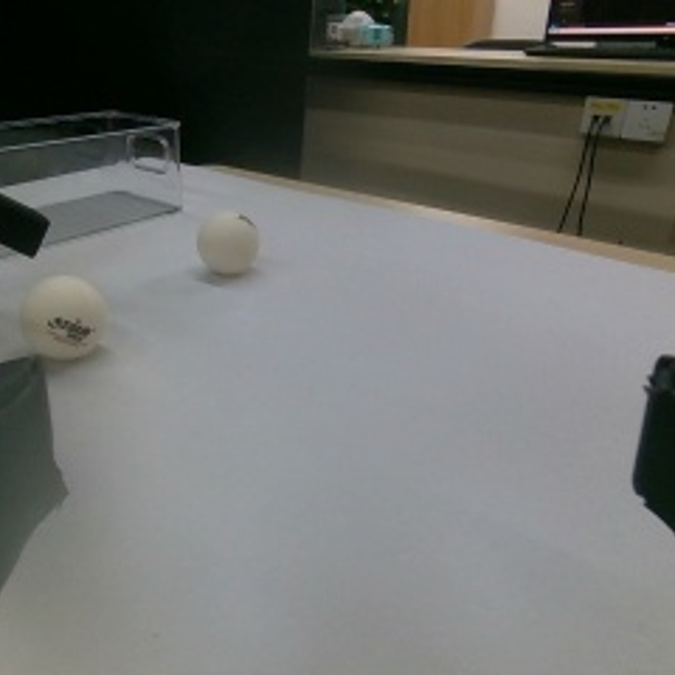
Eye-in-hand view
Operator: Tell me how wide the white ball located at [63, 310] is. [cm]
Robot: 3.7 cm.
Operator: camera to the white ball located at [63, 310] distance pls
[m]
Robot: 0.277 m.
